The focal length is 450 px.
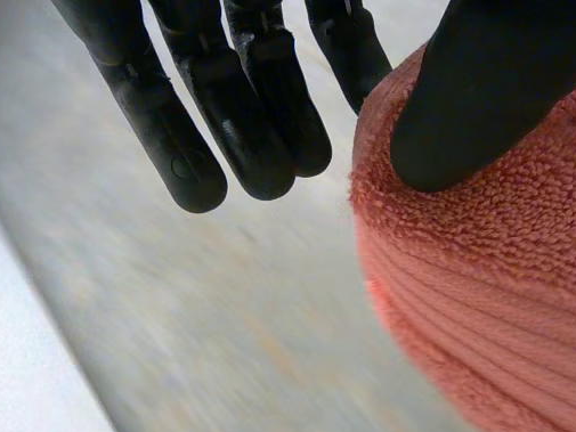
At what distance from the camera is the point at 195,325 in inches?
23.75

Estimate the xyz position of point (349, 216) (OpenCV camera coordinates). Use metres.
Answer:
(0.080, 0.000, 0.576)

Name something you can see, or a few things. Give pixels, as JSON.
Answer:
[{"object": "towel", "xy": [545, 304]}]

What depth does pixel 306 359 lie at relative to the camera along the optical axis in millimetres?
535

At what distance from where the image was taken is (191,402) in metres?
0.571

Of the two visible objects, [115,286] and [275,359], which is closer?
[275,359]

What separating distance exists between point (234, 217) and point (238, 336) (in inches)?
6.46

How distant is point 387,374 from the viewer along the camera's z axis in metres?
0.497

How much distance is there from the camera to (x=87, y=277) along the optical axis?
0.695 m

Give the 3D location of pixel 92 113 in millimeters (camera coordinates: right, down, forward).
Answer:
(-345, -183, 813)

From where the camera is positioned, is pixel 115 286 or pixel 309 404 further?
pixel 115 286

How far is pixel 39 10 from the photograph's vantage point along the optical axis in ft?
3.206

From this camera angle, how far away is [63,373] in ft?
2.068

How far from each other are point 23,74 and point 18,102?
66 mm

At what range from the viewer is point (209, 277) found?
0.620 meters

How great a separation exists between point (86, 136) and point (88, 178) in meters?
0.088

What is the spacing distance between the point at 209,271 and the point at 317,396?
0.219 metres

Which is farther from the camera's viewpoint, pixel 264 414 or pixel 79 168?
pixel 79 168
